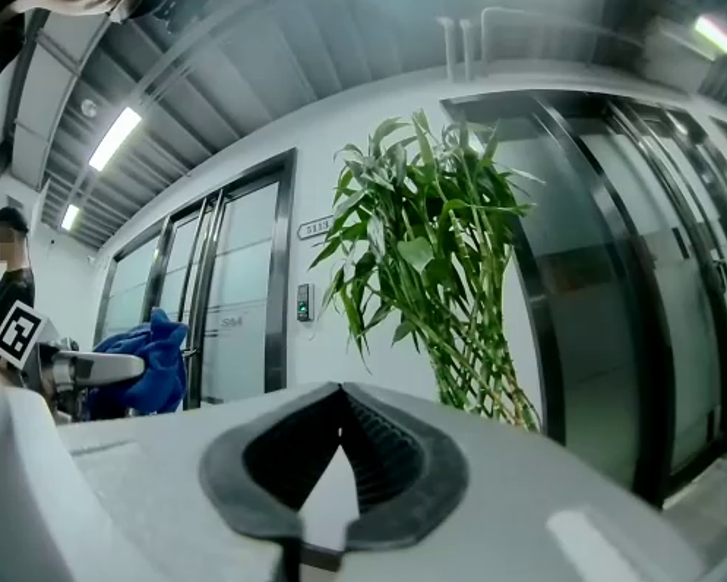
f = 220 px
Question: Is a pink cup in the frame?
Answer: no

Question: Give the pixel coordinates of a plant.
Answer: (438, 268)

